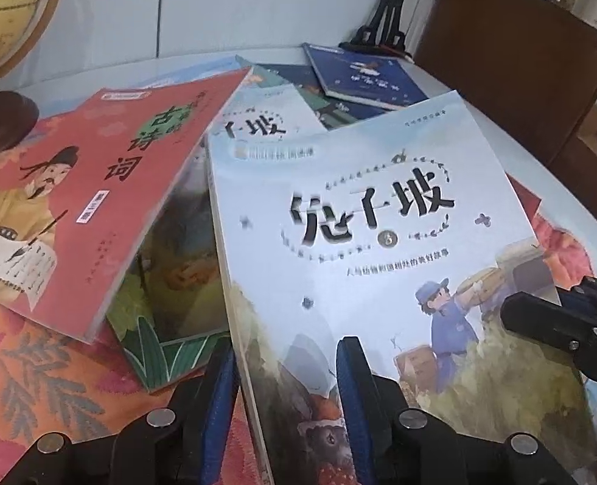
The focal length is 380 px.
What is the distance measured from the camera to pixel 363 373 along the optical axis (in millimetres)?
99

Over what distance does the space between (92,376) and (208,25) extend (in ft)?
1.548

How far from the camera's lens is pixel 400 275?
167 millimetres

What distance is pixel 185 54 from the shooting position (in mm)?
458

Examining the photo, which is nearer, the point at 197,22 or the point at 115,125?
the point at 115,125

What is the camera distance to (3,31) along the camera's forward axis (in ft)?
0.617

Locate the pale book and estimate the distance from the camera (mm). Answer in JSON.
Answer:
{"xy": [370, 247], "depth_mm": 175}

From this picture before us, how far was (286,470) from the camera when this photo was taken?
0.104m

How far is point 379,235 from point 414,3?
64.5cm

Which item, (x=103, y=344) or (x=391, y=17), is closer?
(x=103, y=344)

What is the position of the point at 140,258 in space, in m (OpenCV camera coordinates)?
(-0.092, 0.009, 0.204)

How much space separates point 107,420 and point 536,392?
0.201 meters

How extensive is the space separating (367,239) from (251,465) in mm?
122

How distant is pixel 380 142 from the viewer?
0.205 m

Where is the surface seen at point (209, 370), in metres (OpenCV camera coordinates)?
(-0.025, 0.036, 0.100)

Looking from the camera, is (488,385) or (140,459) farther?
(488,385)

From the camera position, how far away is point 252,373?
11.8 cm

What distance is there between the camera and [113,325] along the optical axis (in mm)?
177
